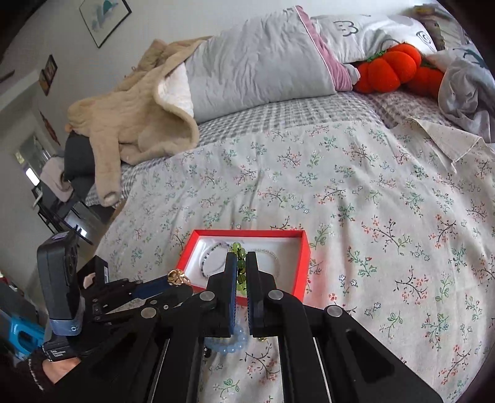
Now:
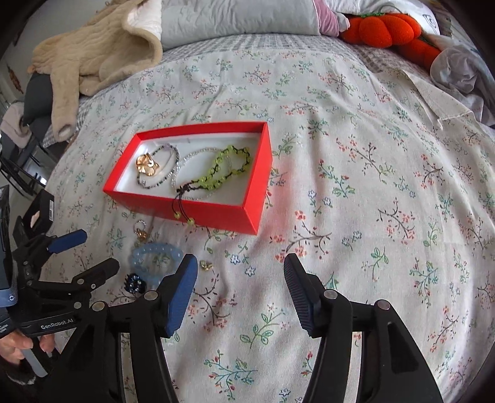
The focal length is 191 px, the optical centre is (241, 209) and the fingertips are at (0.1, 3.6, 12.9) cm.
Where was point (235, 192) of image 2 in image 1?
[285, 284]
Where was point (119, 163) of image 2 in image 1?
[184, 256]
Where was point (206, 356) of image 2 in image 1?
[259, 400]
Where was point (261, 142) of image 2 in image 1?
[302, 246]
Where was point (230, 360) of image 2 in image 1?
[277, 402]
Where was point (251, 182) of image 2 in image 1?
[297, 279]
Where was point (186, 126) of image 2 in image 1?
[240, 230]
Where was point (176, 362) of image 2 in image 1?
out of view
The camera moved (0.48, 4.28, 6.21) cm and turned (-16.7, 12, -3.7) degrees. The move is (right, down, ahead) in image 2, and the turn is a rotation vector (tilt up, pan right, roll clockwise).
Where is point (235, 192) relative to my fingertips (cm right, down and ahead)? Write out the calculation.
Same point in image 1: (285, 284)
Lens distortion: too large to triangulate
Depth by eye ≈ 15.5 cm
Right of the camera = (x - centre x) · depth / focal length = (235 - 241) · 15.5 / 191 = -0.5 cm
Down from the camera = (y - centre y) · depth / focal length = (192 - 209) · 15.5 / 191 = -1.4 cm
From the fingertips = (right, down, depth) - fingertips = (-0.5, -1.4, 15.5) - (0.1, 3.6, 12.9) = (-0.6, -5.0, 2.6) cm
Between the fingers? no
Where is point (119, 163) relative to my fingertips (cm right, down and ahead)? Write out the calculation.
Same point in image 1: (184, 256)
Lens distortion: too large to triangulate
Depth by eye ≈ 19.8 cm
Right of the camera ≈ -15.3 cm
Down from the camera ≈ -5.8 cm
From the fingertips = (right, down, depth) - fingertips = (-15.3, -5.8, 19.8) - (0.1, 3.6, 12.9) = (-15.4, -9.4, 6.9) cm
Between the fingers? no
